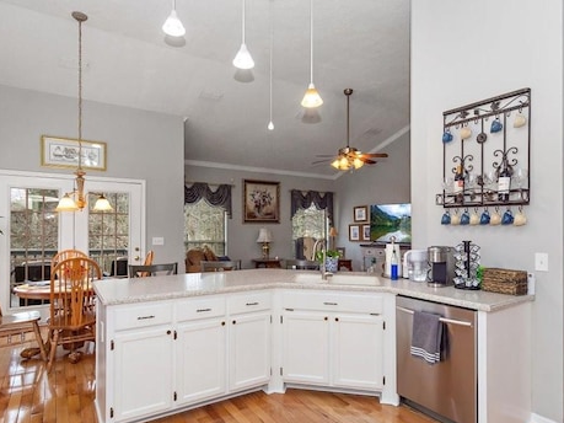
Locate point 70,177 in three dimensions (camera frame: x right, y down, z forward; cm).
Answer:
(-288, -46, 510)

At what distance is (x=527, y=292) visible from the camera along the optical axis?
2487mm

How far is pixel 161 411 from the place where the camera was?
7.93 ft

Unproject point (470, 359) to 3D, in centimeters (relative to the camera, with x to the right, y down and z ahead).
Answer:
(114, 90, 222)

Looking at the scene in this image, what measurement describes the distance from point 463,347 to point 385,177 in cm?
650

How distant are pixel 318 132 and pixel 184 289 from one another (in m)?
5.29

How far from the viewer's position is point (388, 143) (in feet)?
27.1

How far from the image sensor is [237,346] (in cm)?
272

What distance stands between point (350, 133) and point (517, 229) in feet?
16.8

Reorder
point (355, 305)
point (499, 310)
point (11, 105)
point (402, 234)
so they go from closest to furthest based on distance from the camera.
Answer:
point (499, 310) → point (355, 305) → point (11, 105) → point (402, 234)

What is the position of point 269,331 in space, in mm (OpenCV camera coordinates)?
(-95, 941, 2880)

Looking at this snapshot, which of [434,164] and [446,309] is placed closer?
[446,309]

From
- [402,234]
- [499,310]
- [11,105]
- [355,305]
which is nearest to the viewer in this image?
[499,310]

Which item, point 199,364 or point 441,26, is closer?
point 199,364

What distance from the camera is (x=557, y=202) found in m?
2.42

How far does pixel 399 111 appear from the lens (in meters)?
6.86

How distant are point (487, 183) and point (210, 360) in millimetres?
2403

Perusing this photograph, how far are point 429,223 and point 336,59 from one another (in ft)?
8.50

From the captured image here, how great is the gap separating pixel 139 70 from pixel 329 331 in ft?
13.2

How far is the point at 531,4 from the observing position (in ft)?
8.50

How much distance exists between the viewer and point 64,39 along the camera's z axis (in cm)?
420

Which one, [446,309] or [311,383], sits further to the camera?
[311,383]

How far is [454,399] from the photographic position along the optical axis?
2.31 metres
